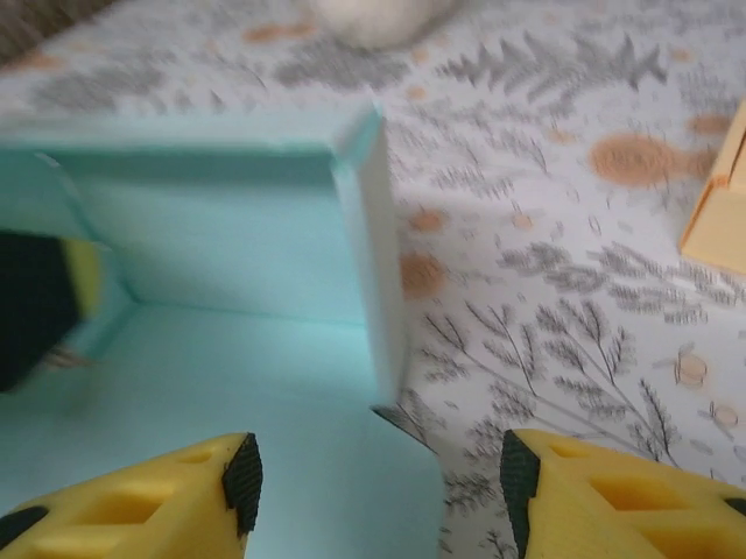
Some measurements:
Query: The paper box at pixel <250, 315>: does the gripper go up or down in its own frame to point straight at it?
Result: Down.
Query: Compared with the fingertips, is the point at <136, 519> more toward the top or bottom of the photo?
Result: Bottom.
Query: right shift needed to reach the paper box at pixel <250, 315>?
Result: No.
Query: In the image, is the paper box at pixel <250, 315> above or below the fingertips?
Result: Above.
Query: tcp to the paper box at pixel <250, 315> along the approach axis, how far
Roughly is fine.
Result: Roughly 0.12 m.
